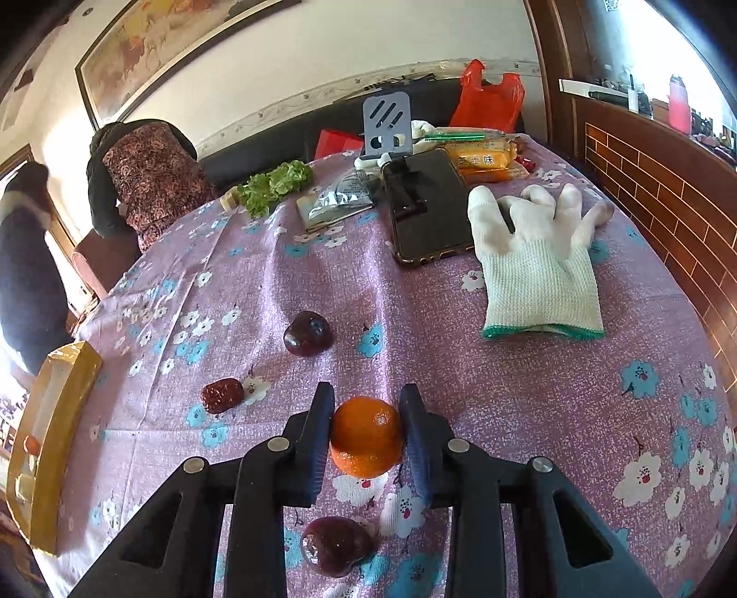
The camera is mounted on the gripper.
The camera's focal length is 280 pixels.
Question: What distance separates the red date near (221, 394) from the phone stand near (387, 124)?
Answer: 30.2 cm

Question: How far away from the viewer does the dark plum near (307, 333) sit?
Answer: 16.8 cm

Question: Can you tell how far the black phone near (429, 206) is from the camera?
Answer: 22.6 cm

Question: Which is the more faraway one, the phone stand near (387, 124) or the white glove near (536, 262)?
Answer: The phone stand

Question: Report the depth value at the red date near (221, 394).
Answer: 16.2 cm

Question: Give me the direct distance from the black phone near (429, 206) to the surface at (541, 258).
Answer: 12.2 cm

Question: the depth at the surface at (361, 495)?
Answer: 11.2 cm

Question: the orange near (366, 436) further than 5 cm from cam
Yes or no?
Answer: Yes

